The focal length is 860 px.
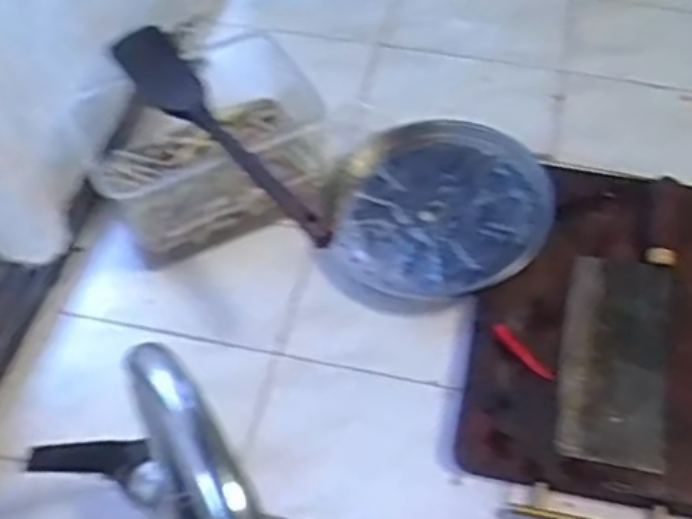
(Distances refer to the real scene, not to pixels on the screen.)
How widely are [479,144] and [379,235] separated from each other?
0.15m

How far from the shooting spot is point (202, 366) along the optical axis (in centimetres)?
78.0

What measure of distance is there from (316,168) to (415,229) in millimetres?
117

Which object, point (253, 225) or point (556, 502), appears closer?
point (556, 502)

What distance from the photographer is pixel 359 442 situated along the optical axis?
2.424 feet

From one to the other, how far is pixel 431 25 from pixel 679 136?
0.32 metres

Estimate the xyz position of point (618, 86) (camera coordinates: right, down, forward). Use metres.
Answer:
(0.314, -0.200, 0.988)

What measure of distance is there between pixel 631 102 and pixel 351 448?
1.726ft

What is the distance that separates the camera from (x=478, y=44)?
1.02 meters

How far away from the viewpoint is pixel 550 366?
747mm

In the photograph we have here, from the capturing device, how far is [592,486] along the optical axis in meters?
0.70

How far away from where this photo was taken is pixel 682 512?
0.69m

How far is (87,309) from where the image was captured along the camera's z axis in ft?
2.72

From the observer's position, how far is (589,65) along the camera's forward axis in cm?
101.6

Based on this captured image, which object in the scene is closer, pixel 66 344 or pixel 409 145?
pixel 66 344

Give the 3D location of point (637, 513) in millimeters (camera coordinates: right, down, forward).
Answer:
(236, 206, 694)

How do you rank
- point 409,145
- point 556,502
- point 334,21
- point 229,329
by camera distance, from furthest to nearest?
1. point 334,21
2. point 409,145
3. point 229,329
4. point 556,502

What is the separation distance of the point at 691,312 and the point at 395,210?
0.30m

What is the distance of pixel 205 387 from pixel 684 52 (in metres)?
0.70

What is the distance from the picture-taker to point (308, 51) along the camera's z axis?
1.03 meters

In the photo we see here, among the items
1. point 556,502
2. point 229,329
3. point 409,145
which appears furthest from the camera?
point 409,145

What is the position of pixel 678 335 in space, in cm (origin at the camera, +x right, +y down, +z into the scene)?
(29.5, 6.8, 76.1)
